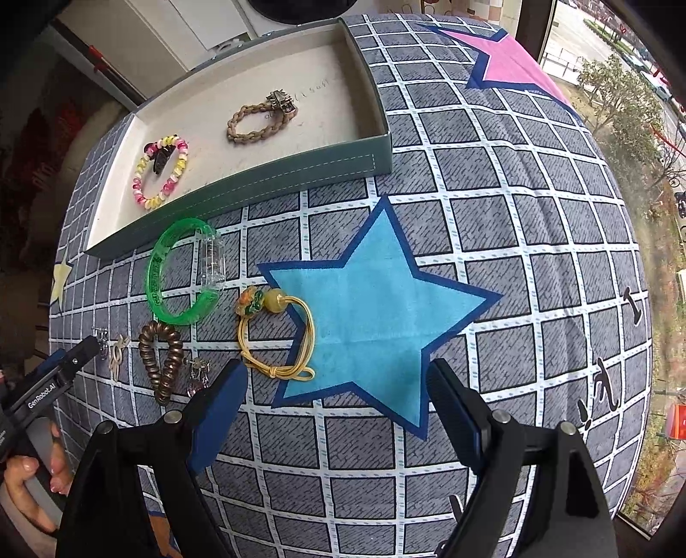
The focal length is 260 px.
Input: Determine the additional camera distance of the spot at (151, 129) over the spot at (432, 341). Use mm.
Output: ~103 millimeters.
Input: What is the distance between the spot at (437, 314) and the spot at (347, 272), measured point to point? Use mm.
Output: ~54 millimeters.
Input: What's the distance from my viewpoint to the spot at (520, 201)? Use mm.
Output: ~129 millimeters.
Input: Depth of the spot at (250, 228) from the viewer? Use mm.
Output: ~166 millimeters.
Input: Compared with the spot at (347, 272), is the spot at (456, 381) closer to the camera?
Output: Yes.
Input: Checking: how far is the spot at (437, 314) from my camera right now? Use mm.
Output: ~133 millimeters.
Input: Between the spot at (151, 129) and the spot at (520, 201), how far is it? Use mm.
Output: ~406 millimeters.
